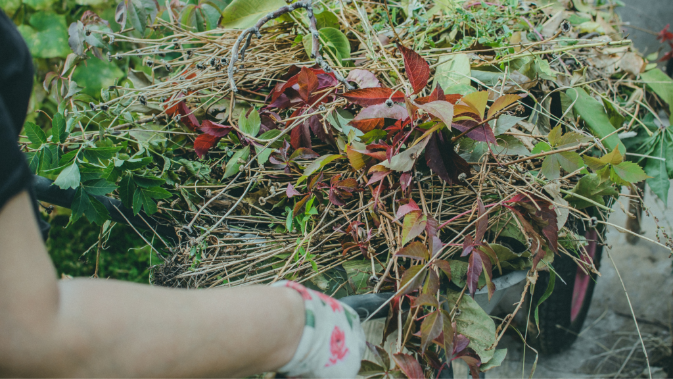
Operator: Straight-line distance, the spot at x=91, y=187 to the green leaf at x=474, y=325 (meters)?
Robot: 0.616 m.
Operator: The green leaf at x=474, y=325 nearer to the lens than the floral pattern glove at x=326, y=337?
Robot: No.
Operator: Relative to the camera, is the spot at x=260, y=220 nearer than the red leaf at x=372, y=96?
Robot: No.
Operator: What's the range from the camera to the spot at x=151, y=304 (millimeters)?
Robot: 373 mm.
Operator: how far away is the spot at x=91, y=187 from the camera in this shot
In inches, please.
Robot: 26.8 in.
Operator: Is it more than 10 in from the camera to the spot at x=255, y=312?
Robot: Yes.
